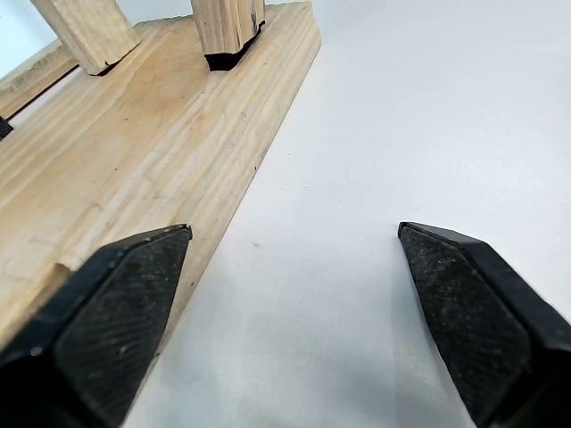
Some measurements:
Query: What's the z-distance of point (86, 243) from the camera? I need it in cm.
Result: 10.0 cm.
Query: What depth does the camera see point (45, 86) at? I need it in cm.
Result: 23.5 cm.
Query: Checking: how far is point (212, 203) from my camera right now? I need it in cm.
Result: 11.8 cm.
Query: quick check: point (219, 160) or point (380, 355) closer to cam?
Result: Point (380, 355).
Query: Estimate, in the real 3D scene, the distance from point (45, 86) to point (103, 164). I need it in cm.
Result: 19.0 cm.
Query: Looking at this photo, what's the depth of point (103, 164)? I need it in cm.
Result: 12.8 cm.
